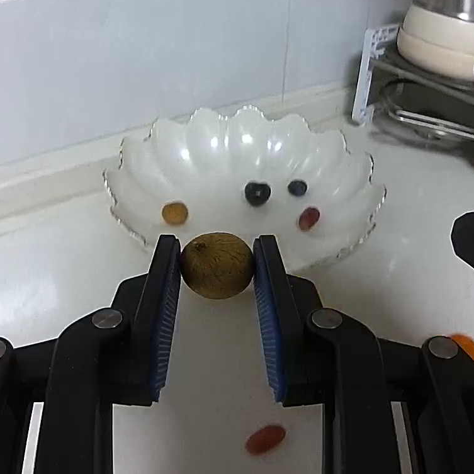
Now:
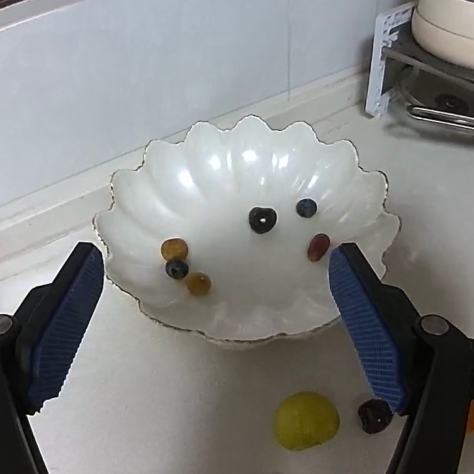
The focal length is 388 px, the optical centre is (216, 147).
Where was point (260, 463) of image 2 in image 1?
[257, 409]
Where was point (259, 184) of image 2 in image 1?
[254, 164]
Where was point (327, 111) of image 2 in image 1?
[316, 116]
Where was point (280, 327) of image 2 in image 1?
hidden
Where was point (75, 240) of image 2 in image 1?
[77, 205]
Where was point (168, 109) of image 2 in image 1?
[176, 92]
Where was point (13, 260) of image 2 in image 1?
[13, 219]
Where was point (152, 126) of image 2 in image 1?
[160, 106]
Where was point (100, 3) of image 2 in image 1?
out of view
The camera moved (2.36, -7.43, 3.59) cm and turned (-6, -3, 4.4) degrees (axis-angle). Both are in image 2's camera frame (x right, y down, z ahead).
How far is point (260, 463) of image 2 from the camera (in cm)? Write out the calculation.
Same point in image 1: (257, 409)
Lens distortion: too large to triangulate
Depth ≈ 21.9 cm
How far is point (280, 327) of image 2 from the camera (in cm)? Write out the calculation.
Same point in image 1: hidden, so can't triangulate
Depth ≈ 27.8 cm
